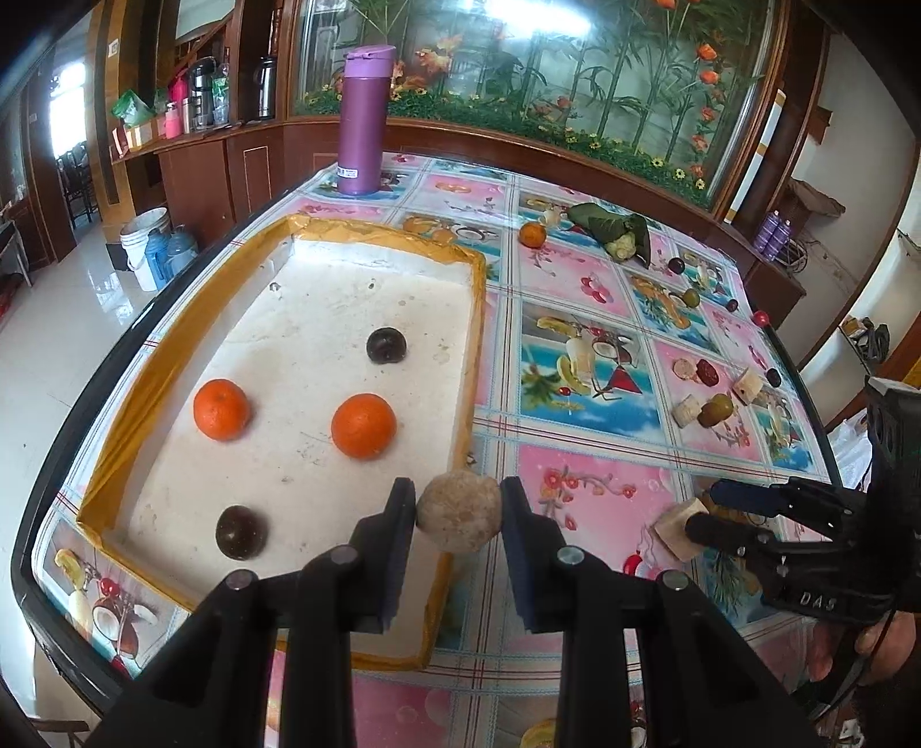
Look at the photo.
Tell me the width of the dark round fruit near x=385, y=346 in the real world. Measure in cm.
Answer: 2.7 centimetres
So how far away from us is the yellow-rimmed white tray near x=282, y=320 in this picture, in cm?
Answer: 24.2 centimetres
